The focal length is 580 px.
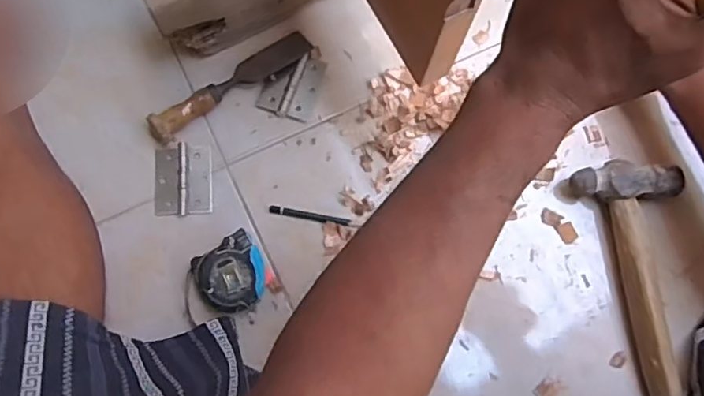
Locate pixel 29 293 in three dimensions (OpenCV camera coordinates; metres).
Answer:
(-0.265, 0.079, 0.456)

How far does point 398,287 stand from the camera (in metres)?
0.302

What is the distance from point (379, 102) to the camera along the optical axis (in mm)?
645

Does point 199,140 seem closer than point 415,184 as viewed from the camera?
No

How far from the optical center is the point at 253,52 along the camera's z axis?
0.640 meters

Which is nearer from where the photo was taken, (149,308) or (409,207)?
(409,207)

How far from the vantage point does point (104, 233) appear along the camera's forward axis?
22.98 inches

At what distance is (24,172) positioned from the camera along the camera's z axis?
1.665 ft

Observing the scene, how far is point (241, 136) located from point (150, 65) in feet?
0.454

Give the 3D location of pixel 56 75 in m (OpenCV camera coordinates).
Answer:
(-0.323, -0.133, 0.614)

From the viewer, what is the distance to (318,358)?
297 millimetres

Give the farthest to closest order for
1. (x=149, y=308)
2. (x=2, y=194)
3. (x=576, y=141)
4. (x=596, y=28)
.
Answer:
(x=576, y=141) > (x=149, y=308) > (x=2, y=194) > (x=596, y=28)

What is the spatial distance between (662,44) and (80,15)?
0.592 metres

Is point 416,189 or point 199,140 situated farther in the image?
point 199,140

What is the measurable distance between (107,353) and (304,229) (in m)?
0.233

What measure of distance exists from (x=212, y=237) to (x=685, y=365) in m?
0.495

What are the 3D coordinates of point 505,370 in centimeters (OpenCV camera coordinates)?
(15.4, 17.5, 59.0)

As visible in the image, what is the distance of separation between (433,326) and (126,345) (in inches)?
12.26

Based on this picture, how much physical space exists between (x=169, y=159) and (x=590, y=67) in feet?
1.480

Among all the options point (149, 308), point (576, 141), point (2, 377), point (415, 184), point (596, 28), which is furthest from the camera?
point (576, 141)

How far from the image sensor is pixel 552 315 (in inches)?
23.88

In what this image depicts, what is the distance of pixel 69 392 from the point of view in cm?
40.9

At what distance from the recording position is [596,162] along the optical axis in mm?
648
